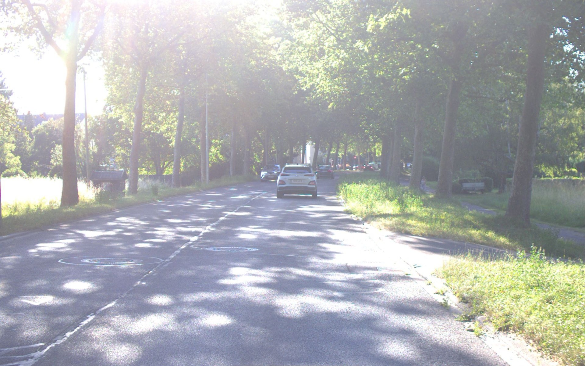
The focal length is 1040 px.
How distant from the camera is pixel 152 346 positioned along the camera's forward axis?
29.2ft

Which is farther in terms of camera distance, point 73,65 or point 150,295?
point 73,65

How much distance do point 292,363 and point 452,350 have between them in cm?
149

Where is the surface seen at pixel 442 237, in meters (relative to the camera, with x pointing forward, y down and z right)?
(22.61, 1.25, 3.30)

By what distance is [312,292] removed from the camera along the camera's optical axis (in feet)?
41.4

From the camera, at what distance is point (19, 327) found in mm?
9778

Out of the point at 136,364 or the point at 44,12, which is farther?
the point at 44,12

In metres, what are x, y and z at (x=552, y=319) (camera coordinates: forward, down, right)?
(8.93, 1.19, 2.24)

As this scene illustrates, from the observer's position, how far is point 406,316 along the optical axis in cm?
1069

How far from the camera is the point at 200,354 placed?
8480 mm

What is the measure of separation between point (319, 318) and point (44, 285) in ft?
14.2

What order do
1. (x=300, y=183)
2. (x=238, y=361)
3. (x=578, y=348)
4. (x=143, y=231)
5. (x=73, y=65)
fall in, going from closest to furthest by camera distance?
1. (x=578, y=348)
2. (x=238, y=361)
3. (x=143, y=231)
4. (x=73, y=65)
5. (x=300, y=183)

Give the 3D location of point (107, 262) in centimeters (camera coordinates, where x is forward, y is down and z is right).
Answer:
(1625, 129, -286)

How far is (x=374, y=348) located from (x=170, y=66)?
4803cm

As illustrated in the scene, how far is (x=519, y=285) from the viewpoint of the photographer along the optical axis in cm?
1161

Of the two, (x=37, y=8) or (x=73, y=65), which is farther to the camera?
(x=73, y=65)

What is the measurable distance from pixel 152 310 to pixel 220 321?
1.13m

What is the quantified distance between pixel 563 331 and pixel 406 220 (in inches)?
670

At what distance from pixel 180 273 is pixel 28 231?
9.04m

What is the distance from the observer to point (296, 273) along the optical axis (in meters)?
14.8

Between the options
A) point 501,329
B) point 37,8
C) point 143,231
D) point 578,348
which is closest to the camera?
point 578,348

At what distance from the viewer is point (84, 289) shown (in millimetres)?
12659

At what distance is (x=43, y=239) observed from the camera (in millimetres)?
20685
